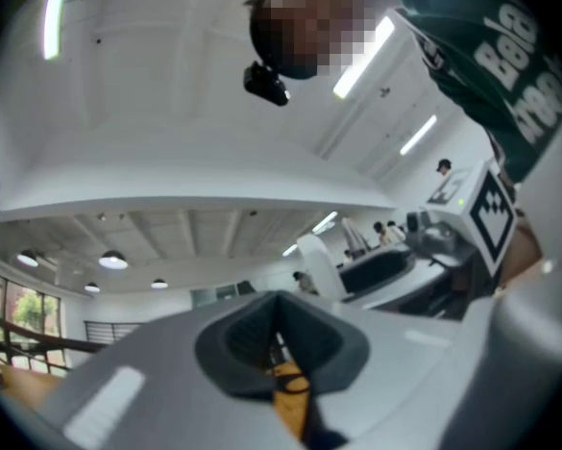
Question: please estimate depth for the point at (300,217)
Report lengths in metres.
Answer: 5.691

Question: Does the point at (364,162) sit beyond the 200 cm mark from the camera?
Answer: Yes

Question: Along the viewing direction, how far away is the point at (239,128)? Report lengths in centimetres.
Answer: 226.9

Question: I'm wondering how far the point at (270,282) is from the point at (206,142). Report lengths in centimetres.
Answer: 731.6

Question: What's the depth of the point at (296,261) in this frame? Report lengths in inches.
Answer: 353.8

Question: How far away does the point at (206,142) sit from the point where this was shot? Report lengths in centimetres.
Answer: 171.1

